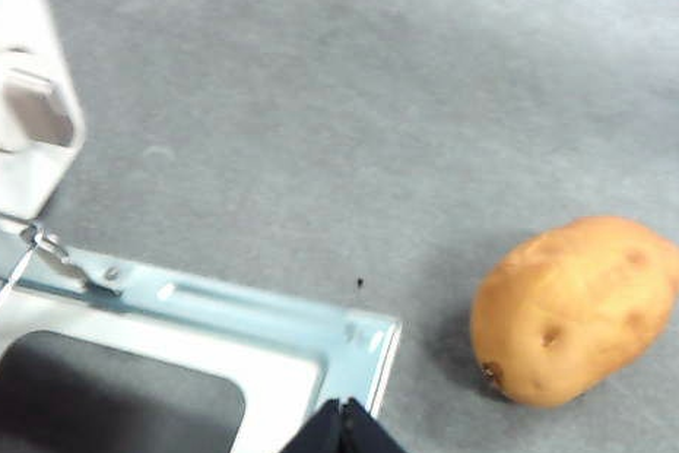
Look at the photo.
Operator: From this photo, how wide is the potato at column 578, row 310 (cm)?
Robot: Approximately 6.0 centimetres.
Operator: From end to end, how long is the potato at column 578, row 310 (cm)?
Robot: Approximately 9.2 centimetres.
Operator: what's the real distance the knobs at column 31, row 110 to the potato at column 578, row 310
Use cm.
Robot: Approximately 21.0 centimetres.
